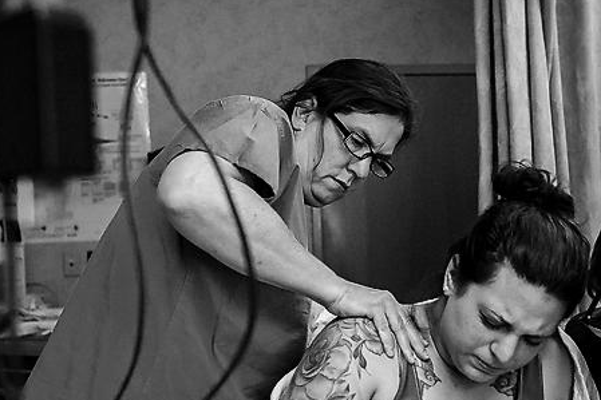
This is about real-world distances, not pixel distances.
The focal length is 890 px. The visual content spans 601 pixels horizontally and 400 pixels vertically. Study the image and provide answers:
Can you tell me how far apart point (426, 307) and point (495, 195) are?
9.4 inches

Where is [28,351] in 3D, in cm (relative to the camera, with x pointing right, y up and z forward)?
(-99, -56, 337)

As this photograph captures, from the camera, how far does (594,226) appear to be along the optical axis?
2114 millimetres

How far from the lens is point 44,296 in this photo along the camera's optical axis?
4316mm

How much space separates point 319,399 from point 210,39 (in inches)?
136

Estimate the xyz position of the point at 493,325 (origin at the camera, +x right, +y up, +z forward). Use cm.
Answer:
(29, -19, 131)

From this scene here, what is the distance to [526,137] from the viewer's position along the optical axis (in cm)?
206

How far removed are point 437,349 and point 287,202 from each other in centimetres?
34

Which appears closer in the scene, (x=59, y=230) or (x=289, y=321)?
(x=289, y=321)

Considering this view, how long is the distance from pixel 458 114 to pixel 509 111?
2.40m

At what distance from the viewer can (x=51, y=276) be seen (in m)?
4.36

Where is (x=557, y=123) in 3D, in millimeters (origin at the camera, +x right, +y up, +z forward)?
(621, 186, 2105)

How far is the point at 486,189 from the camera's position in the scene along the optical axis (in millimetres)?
2120

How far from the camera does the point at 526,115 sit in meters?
2.07

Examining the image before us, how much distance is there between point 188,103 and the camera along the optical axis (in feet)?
14.9

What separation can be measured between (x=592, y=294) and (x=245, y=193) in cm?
57

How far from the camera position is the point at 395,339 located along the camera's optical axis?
4.38 feet

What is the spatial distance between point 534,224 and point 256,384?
49 centimetres

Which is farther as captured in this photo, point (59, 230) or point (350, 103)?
point (59, 230)

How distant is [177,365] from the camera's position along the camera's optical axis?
52.0 inches
